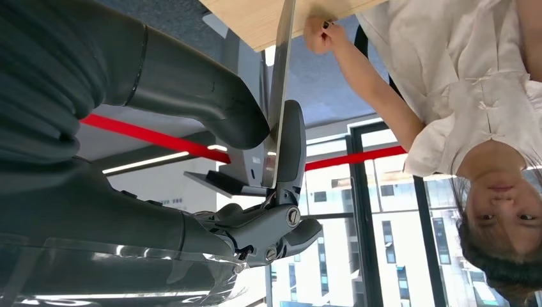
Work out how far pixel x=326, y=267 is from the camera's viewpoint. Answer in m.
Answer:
3.74 metres
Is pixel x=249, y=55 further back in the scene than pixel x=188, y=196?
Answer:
no
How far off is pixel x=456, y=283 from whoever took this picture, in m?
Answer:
3.01 metres
